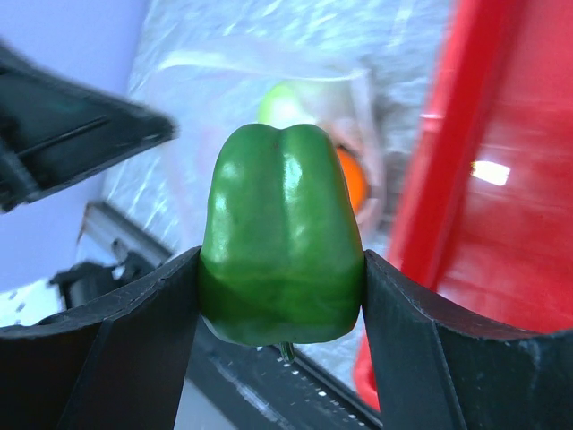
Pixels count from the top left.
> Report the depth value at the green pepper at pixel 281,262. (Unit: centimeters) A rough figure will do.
12cm
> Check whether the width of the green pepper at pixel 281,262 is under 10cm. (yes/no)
yes
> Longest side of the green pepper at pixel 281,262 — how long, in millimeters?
79mm
